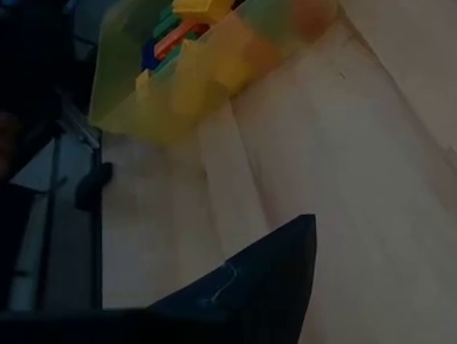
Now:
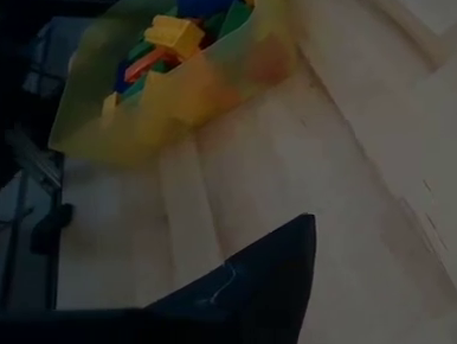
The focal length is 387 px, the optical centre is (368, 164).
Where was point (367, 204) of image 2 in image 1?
[412, 154]
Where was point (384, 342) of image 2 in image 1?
[432, 287]
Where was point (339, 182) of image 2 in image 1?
[381, 133]
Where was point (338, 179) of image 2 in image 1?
[380, 131]
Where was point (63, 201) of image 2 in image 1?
[103, 160]
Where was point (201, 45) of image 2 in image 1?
[234, 6]
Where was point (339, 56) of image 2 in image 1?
[378, 8]
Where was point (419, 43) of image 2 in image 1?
out of view
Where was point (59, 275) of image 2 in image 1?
[103, 230]
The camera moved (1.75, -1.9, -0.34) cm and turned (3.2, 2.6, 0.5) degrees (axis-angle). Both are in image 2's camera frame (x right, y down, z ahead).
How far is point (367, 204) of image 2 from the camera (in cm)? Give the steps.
In image 1: (412, 154)
Lens distortion: small
With the camera's turn undone = (412, 154) rotated by (-3.2, -2.6, -0.5) degrees = (394, 175)
Disparity in y = 175 - 204 = -29 px
Pixels from centre = 175 - 164 = 11 px
Depth = (focal length × move down - pixels from centre × move ahead) / disparity = (387 × (-1.9) - 11 × (-0.34)) / (-29) = (-735.3 - (-3.74)) / (-29) = -731.56 / (-29) = 25.2 cm
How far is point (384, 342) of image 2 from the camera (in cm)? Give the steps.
In image 1: (432, 287)
Lens distortion: small
With the camera's turn undone = (432, 287) rotated by (-3.2, -2.6, -0.5) degrees = (416, 310)
Disparity in x = 416 - 384 = 32 px
Pixels from centre = 416 - 368 = 48 px
Depth = (focal length × move right - pixels from centre × move ahead) / disparity = (387 × 1.75 - 48 × (-0.34)) / 32 = (677.25 - (-16.32)) / 32 = 693.57 / 32 = 21.7 cm
